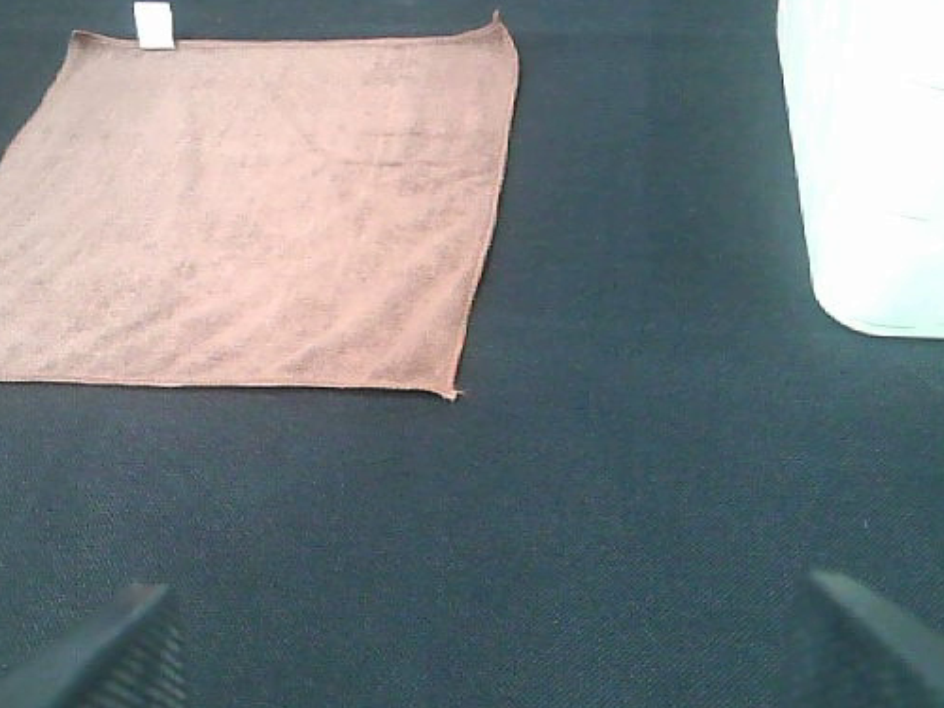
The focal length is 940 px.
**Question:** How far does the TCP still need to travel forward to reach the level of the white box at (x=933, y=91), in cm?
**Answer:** 29.1 centimeters

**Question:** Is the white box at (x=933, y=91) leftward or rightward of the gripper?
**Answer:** Right

